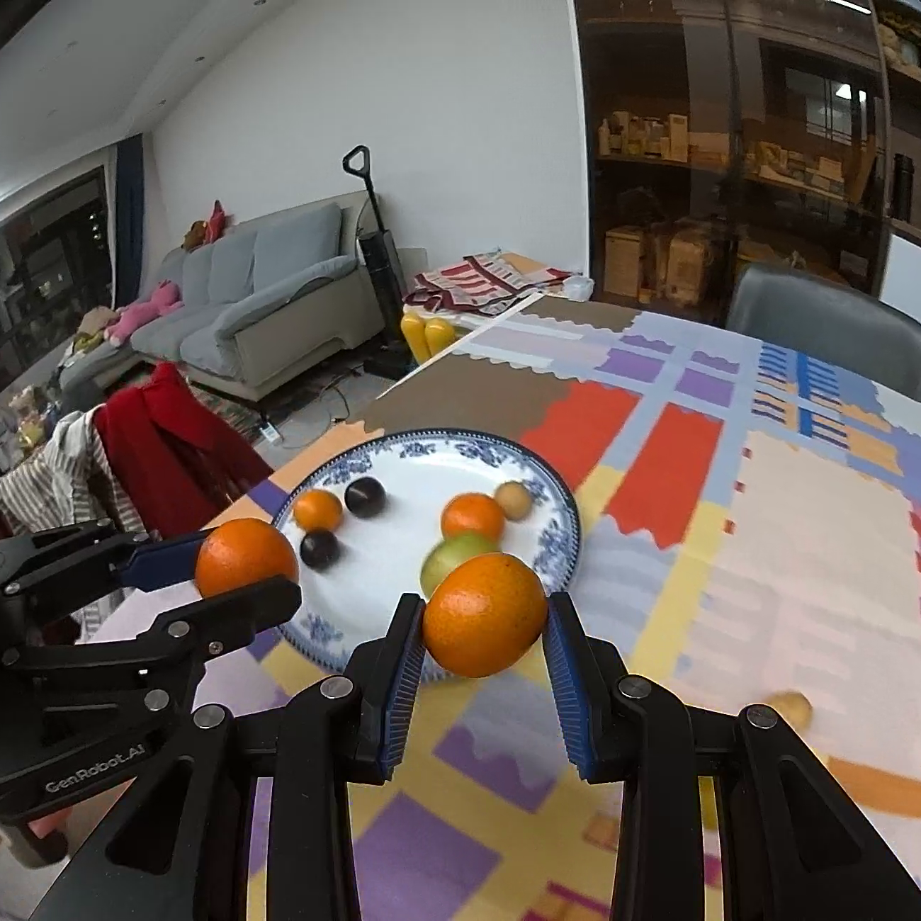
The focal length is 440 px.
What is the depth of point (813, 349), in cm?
49.3
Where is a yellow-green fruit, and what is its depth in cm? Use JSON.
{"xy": [451, 551], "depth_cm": 22.5}
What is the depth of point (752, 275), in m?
0.516
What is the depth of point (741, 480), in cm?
31.0
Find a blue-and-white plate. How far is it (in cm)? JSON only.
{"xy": [424, 468], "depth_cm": 34.4}
